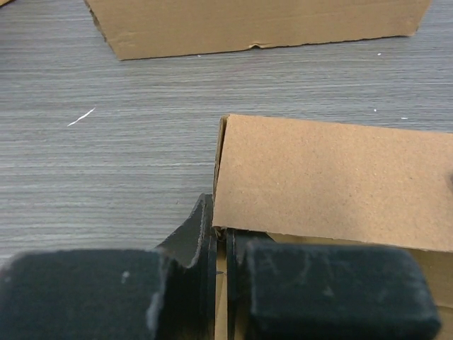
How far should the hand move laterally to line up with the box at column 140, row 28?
6.4 centimetres left
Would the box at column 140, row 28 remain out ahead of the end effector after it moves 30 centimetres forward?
no
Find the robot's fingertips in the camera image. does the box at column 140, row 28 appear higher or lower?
higher
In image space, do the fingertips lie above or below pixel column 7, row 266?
above
